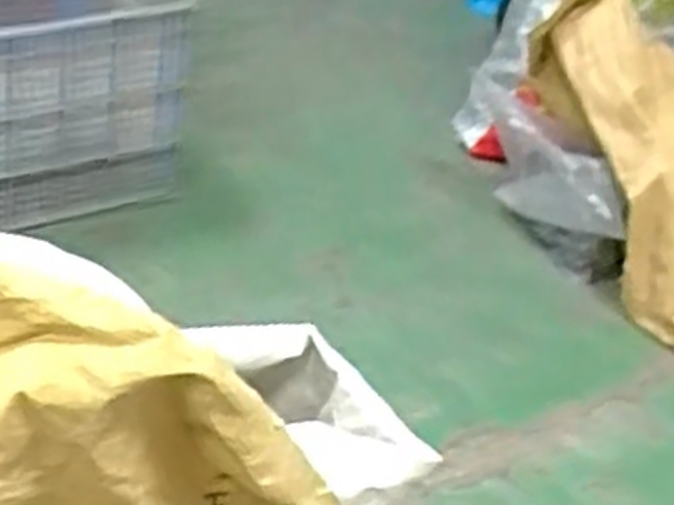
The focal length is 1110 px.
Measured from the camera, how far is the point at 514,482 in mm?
1164

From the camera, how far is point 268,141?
159.8 cm

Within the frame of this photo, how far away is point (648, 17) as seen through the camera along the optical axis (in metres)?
1.592

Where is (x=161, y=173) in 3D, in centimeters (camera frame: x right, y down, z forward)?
(-23.1, -10.5, 144.6)

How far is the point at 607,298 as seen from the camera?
1.456m

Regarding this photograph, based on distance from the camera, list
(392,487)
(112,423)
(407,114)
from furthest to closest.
(407,114)
(392,487)
(112,423)

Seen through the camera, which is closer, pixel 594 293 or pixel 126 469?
pixel 126 469

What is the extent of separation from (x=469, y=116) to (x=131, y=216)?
2.056 ft

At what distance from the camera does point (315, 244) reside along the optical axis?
1.408 meters

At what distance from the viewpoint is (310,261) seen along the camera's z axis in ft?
4.565

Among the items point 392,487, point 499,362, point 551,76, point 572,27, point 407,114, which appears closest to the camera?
point 392,487

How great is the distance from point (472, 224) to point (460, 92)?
0.382 m

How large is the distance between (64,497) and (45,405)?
7.1 cm

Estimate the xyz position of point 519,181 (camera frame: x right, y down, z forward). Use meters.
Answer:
(0.261, -0.102, 1.623)

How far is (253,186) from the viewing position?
149.6cm

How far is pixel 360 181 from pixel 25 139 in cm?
47.1

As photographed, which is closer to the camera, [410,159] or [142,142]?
[142,142]

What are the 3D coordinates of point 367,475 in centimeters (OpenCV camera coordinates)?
(1.5, 11.6, 57.9)

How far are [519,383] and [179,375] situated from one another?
2.958ft

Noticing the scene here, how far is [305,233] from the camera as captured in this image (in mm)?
1428

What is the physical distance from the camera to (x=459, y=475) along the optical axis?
1.165m

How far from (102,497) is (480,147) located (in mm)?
1330

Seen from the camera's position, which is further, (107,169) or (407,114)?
(407,114)
